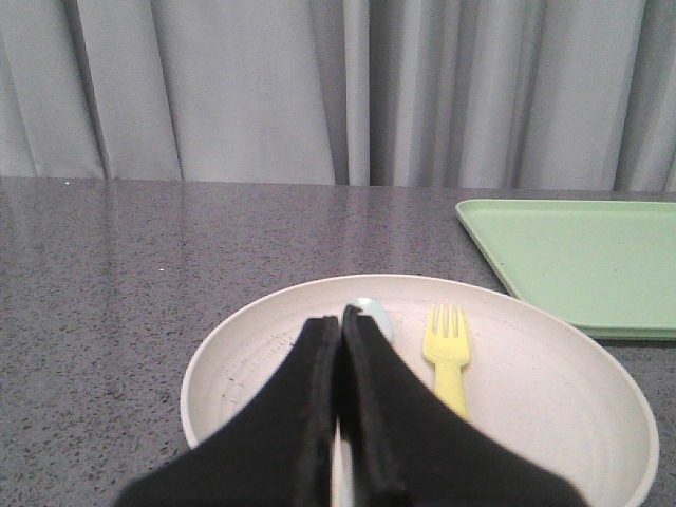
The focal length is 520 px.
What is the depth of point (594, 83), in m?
0.61
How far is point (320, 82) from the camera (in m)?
0.63
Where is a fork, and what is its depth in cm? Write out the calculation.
Location: (448, 353)
Endpoints: (427, 361), (469, 361)
Span in pixels = 469 − 427 = 42 px
True span ≈ 2.3 cm
Depth = focal length × true span / span in pixels = 520 × 2.3 / 42 = 28.5 cm
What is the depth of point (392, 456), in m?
0.07
